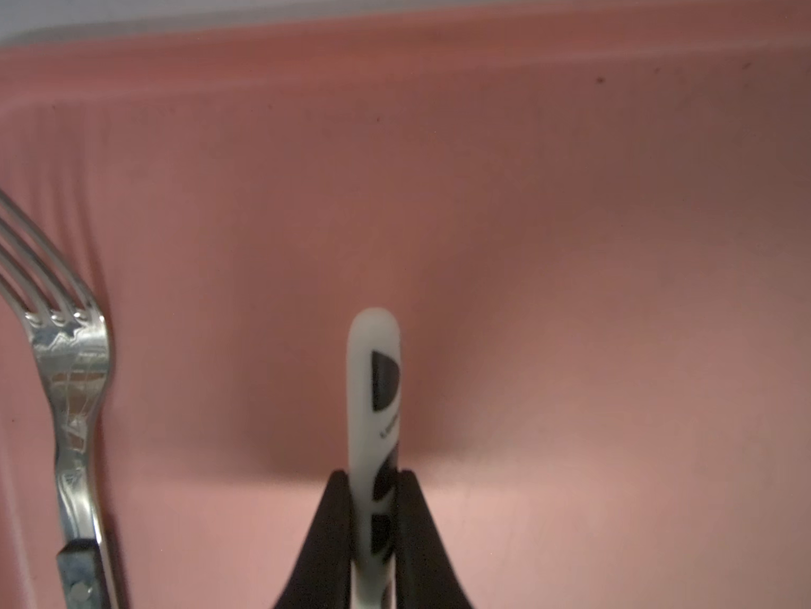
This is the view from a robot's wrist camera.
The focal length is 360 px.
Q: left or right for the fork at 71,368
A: left
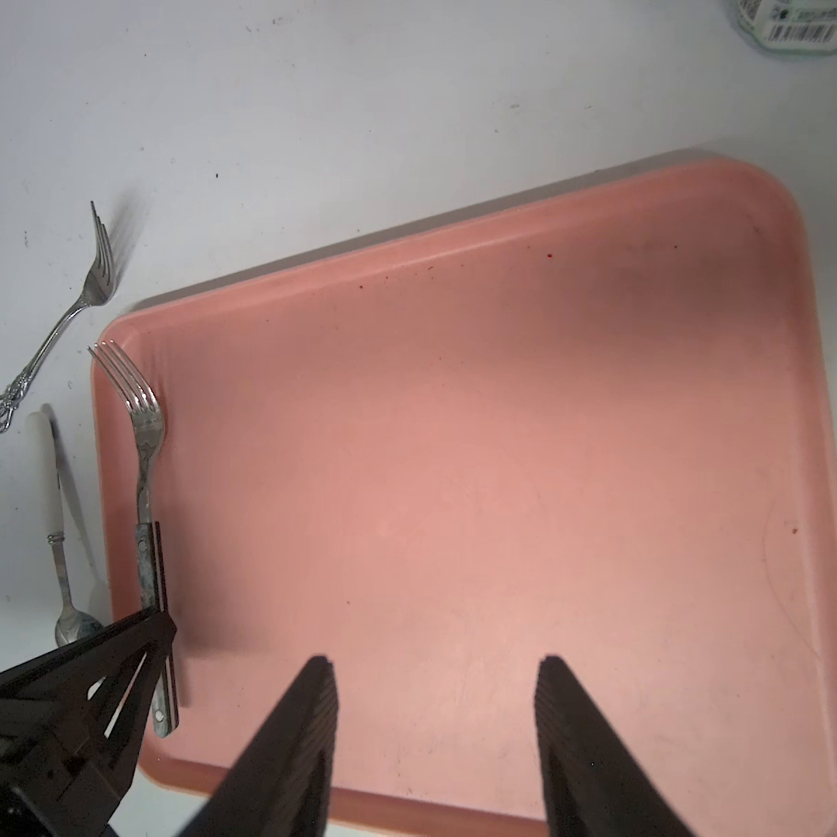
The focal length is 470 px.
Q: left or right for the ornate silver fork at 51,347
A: left
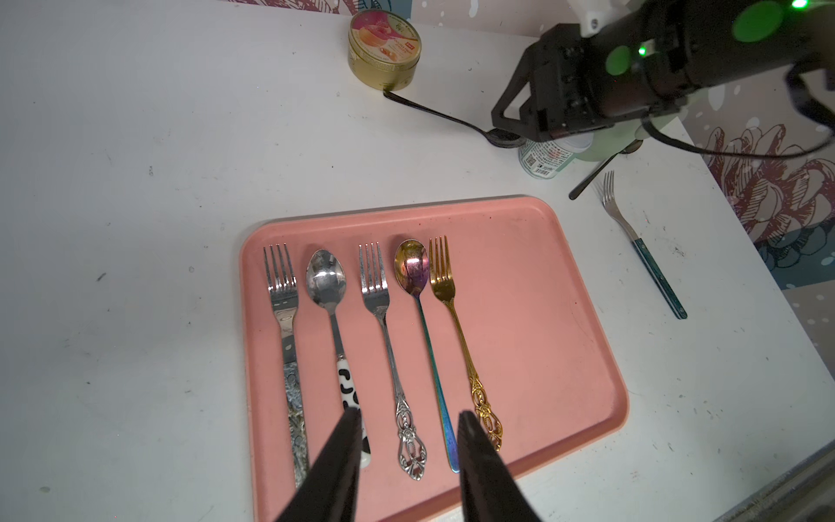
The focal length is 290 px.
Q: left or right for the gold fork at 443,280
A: right
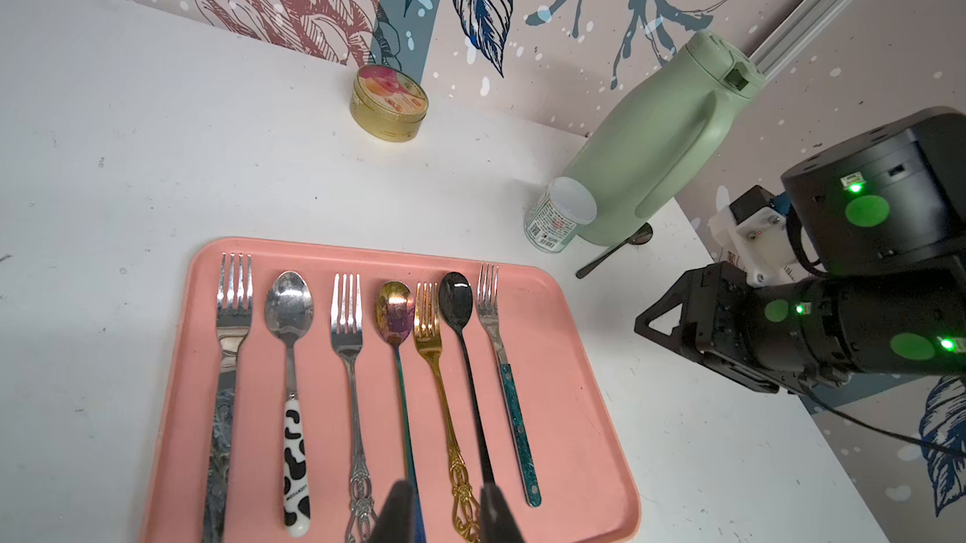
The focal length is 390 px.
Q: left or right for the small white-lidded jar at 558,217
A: right
